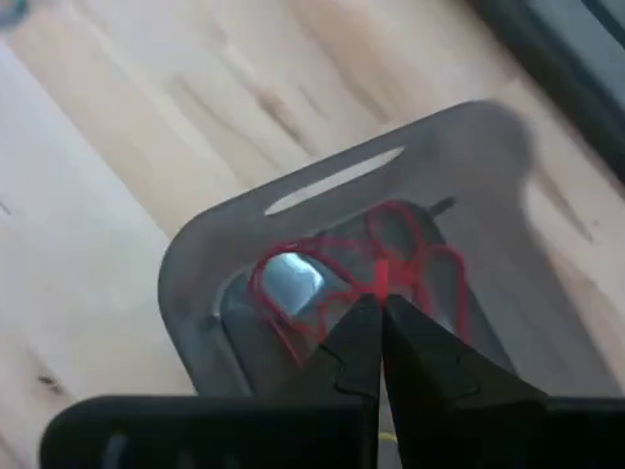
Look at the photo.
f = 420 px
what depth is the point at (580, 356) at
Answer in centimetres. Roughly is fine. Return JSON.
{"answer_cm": 22}
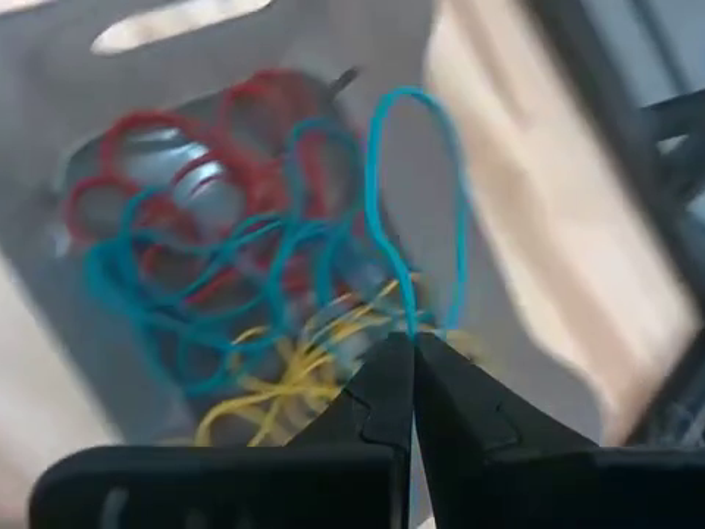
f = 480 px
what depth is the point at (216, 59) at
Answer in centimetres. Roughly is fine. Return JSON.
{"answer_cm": 20}
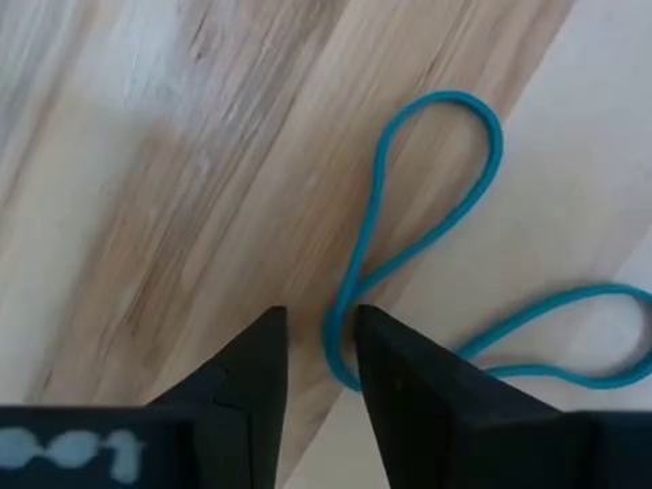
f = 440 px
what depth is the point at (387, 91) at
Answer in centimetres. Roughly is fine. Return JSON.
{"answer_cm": 10}
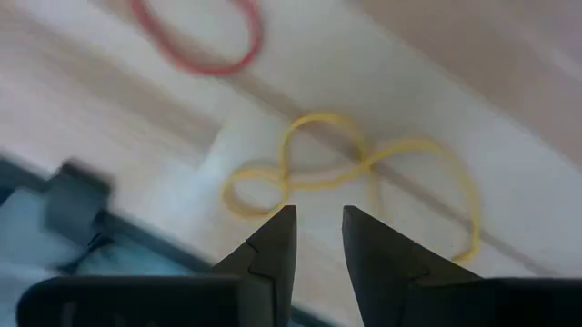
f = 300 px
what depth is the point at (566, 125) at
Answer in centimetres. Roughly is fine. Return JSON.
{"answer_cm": 9}
